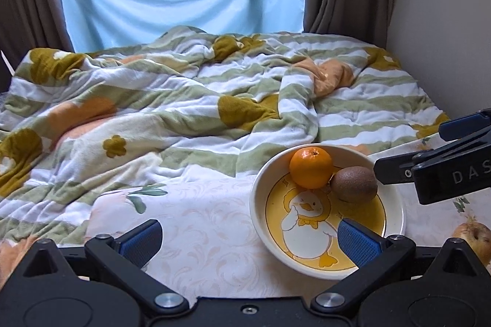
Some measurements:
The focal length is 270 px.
1. Would a small pan to the left move the brown kiwi closer to the edge of the picture? Return JSON.
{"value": "yes"}
2. Does a push to the left in the image carry the apple away from or toward the brown kiwi? Return JSON.
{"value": "toward"}
3. A robot computes the horizontal offset from the small orange fruit at (312, 163) to the apple in image pixels, with x increasing rightward. Is that offset negative or positive? Return JSON.
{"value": "positive"}
